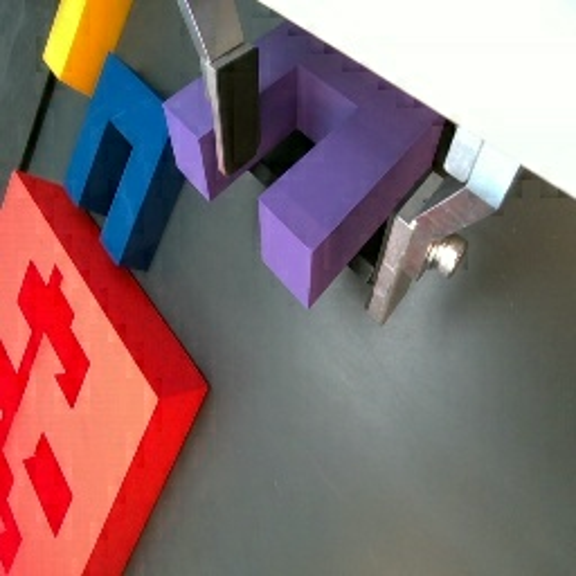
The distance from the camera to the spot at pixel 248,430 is 250mm.
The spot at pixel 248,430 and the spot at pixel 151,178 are 158mm apart.
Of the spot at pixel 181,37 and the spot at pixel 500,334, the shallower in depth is the spot at pixel 500,334.
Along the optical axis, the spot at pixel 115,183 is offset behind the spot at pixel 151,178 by 59mm.
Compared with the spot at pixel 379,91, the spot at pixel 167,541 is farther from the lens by 104mm.
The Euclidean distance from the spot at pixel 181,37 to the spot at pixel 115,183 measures 114mm.
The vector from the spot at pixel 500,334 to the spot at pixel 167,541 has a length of 264mm.
